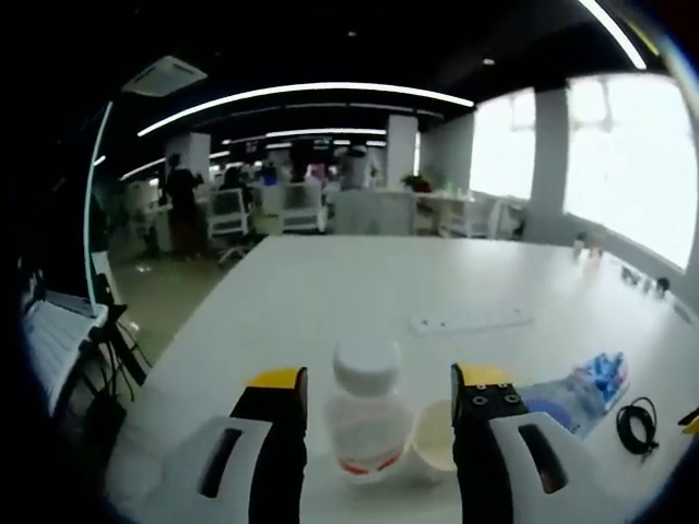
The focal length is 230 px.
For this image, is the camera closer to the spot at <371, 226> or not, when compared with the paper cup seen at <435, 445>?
no
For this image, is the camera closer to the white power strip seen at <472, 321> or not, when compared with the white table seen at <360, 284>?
yes
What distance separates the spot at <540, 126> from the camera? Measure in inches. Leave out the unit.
80.1
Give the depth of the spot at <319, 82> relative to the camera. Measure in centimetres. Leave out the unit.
299.4
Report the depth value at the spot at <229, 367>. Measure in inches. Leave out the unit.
10.9
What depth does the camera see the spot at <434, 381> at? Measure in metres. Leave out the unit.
0.287
